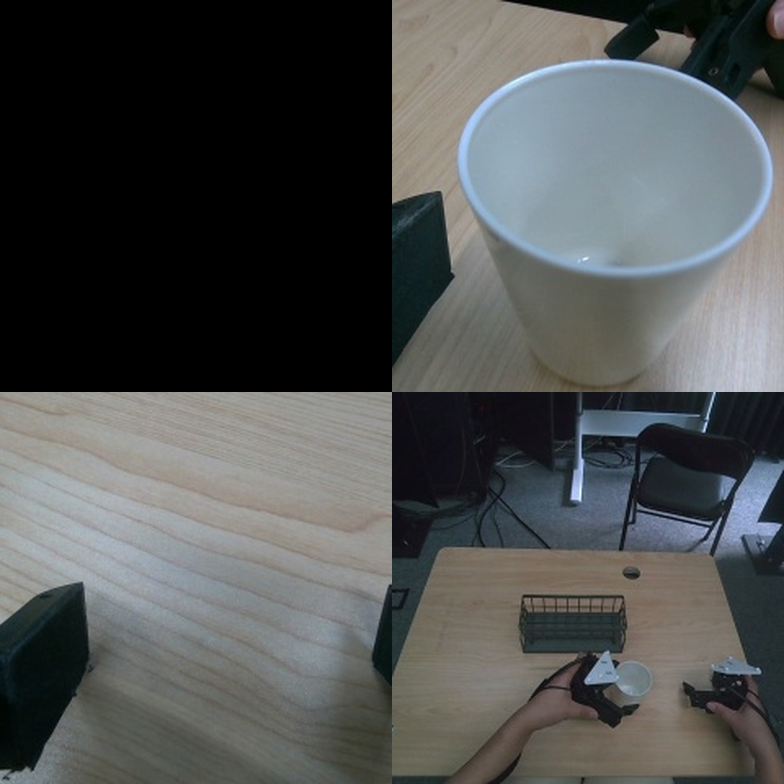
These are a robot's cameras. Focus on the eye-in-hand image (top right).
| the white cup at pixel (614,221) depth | 148 millimetres |
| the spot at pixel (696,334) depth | 157 millimetres |
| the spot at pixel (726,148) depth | 98 millimetres |
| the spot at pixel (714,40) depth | 198 millimetres |
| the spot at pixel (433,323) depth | 156 millimetres |
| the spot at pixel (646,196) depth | 133 millimetres |
